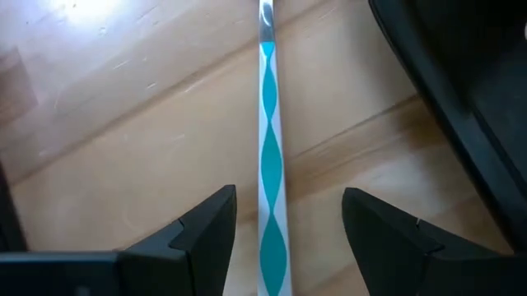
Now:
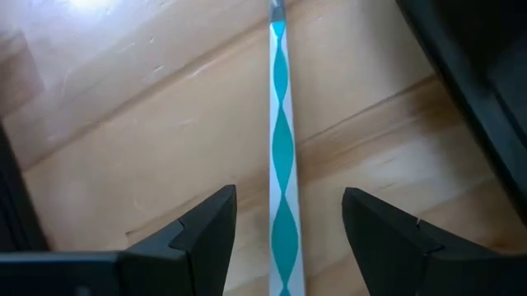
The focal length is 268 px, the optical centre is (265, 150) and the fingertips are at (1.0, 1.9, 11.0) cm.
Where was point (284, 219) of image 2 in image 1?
[272, 235]
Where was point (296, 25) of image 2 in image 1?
[286, 45]
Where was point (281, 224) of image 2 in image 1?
[269, 241]
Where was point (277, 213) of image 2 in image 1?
[264, 230]
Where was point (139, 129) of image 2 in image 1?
[130, 144]
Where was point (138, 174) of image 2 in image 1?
[128, 190]
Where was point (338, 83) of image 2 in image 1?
[326, 101]
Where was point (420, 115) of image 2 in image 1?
[406, 133]
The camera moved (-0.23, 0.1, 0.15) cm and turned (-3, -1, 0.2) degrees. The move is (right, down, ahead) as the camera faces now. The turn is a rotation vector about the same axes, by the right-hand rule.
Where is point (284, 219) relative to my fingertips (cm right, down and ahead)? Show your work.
Same point in image 1: (272, 235)
Lens distortion: small
Corrected for the turn = (272, 235) rotated by (3, 1, -0.2) degrees = (277, 220)
Shift in x = 277 − 284 = -7 px, too small to triangulate
Depth ≈ 10.3 cm
Right of the camera = (x − centre x) × depth ÷ focal length = (284 − 265) × 10.3 ÷ 268 = 0.7 cm
Down from the camera = (y − centre y) × depth ÷ focal length = (219 − 150) × 10.3 ÷ 268 = 2.7 cm
Offset = (right, down, depth) − fingertips = (0.7, 2.7, 10.3) − (1.0, 1.9, 11.0) = (-0.3, 0.8, -0.7) cm
Between the fingers? yes
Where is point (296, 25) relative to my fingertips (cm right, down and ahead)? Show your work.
Same point in image 1: (286, 45)
Lens distortion: small
Corrected for the turn = (286, 45) rotated by (3, 1, -0.2) degrees = (291, 28)
Shift in x = 291 − 296 = -5 px, too small to triangulate
Depth ≈ 10.9 cm
Right of the camera = (x − centre x) × depth ÷ focal length = (296 − 265) × 10.9 ÷ 268 = 1.3 cm
Down from the camera = (y − centre y) × depth ÷ focal length = (25 − 150) × 10.9 ÷ 268 = -5.1 cm
Offset = (right, down, depth) − fingertips = (1.3, -5.1, 10.9) − (1.0, 1.9, 11.0) = (0.3, -7.0, -0.1) cm
Between the fingers? no
